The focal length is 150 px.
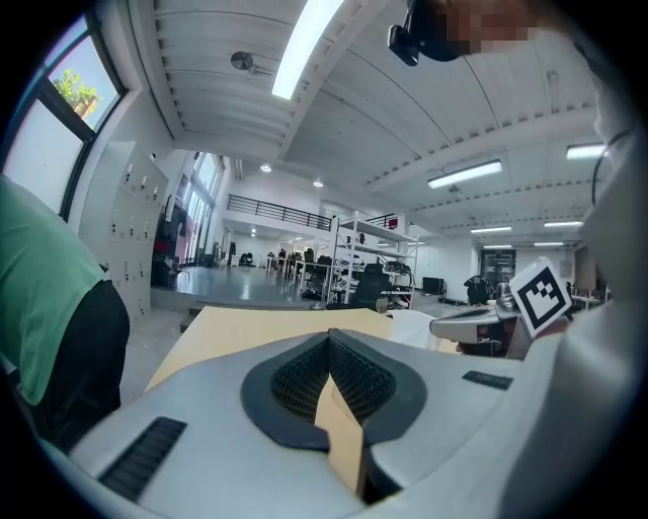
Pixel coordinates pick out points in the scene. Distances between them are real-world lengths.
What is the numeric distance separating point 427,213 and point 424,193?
3.074 feet

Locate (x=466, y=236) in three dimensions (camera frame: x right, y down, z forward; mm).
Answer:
(4807, -754, 4154)

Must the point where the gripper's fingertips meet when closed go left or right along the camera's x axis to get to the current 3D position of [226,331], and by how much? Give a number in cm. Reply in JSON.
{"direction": "left", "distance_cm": 34.8}

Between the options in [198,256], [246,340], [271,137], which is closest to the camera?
[246,340]

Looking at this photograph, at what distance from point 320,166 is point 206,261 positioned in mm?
4381

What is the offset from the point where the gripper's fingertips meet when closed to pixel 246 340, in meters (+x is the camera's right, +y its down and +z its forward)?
(-0.264, 0.209, 0.315)

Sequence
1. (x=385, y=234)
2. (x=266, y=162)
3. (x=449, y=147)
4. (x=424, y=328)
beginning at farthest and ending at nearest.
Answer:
(x=385, y=234) → (x=266, y=162) → (x=449, y=147) → (x=424, y=328)

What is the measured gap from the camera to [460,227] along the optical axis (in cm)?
404.0

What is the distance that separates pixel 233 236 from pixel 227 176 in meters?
2.032

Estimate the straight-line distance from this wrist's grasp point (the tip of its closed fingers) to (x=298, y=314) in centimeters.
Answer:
69.1

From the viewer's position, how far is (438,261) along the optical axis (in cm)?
491.9

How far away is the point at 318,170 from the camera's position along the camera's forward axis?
2.525m

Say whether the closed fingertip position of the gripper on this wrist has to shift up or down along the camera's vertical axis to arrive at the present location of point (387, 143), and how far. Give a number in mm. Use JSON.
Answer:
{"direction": "up", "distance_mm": 1681}

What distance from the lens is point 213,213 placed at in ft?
13.611

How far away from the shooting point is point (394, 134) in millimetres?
1582

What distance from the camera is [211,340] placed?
36.5 centimetres

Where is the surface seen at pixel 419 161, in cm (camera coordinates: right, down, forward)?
(145.9, -151.8, 194.1)

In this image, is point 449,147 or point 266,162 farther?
point 266,162

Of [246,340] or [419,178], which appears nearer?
[246,340]

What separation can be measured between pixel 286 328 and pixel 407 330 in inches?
18.69

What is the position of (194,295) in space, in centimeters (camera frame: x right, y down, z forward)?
(-189.5, 53.3, 177.9)

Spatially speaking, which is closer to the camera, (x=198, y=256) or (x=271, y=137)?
(x=271, y=137)

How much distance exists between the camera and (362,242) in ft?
8.704

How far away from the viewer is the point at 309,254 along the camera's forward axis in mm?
4786

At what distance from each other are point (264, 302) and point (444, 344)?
2307mm

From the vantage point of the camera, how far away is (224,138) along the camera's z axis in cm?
175.1

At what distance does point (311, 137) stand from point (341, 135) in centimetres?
44.0
